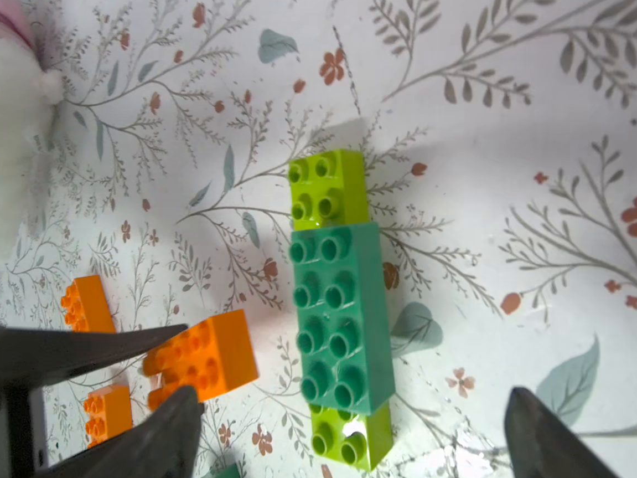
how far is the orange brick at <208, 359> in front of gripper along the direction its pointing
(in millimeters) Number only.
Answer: 57
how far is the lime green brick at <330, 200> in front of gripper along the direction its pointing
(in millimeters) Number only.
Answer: 80
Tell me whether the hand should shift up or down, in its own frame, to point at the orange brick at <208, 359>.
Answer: down
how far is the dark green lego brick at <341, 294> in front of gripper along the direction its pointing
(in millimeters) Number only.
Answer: 46
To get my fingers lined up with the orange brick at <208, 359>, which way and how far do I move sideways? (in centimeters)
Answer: left by 6.7
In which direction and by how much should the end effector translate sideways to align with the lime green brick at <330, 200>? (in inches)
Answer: left by 0.4
